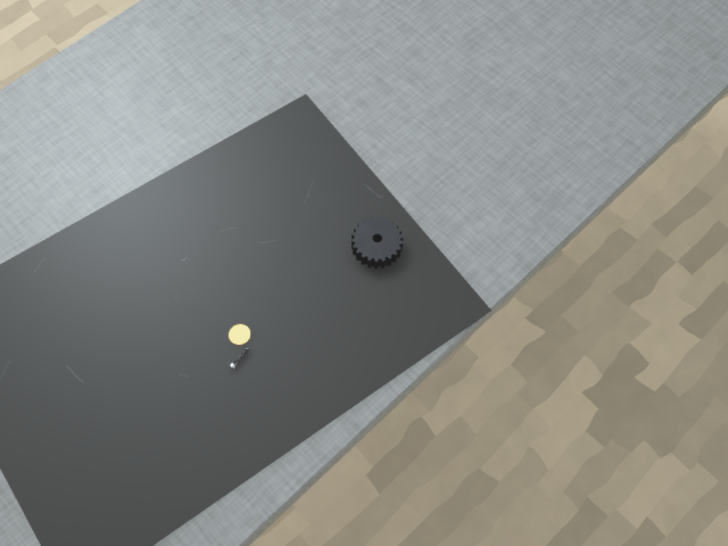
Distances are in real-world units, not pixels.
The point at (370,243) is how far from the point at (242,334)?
0.165 m
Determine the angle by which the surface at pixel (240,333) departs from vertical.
90 degrees
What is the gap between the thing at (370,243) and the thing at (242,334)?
0.138 m
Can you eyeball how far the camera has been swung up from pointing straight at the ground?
26 degrees
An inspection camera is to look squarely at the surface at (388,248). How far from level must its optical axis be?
89 degrees
